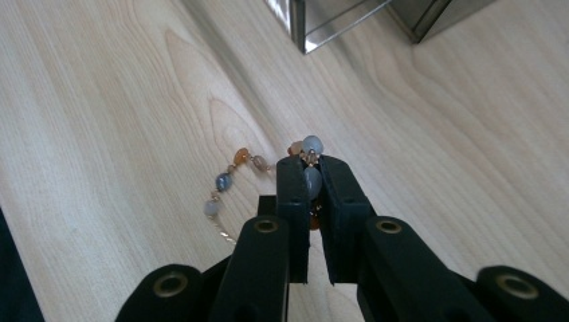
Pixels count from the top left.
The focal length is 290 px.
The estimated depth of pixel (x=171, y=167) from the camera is 7 inches.
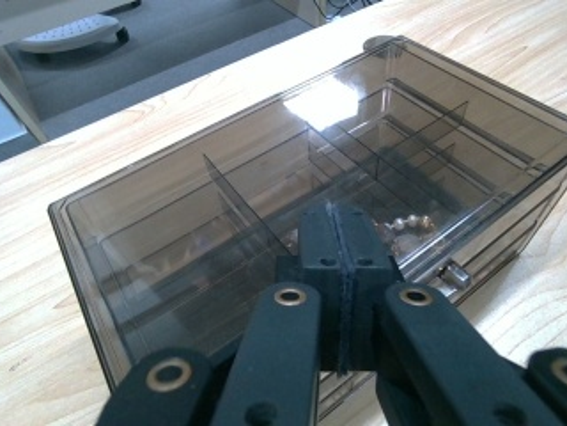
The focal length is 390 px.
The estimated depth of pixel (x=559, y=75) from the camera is 15 inches.
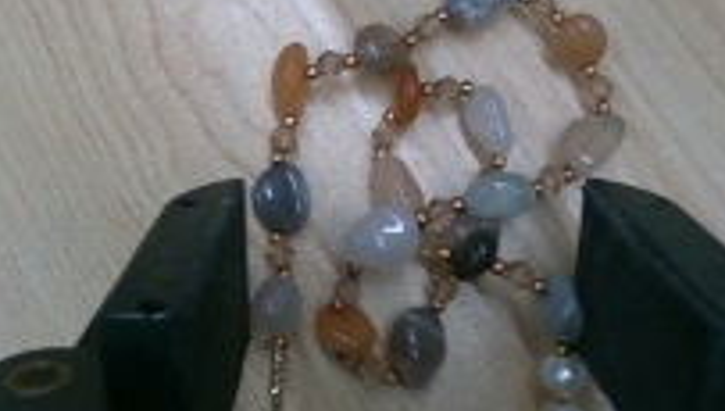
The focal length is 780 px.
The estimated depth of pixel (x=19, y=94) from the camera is 5 inches.
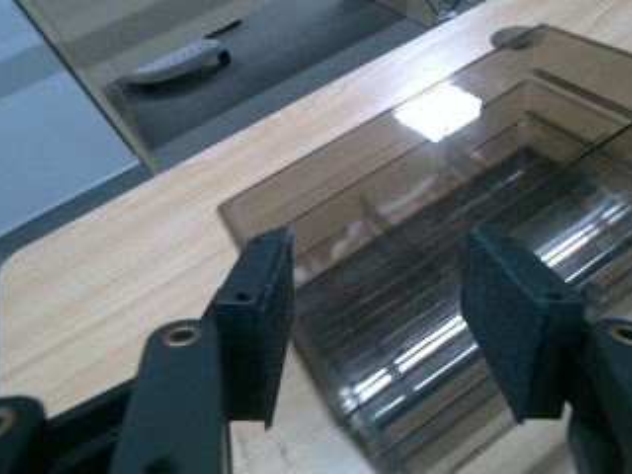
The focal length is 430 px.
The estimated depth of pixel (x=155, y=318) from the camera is 13 inches.
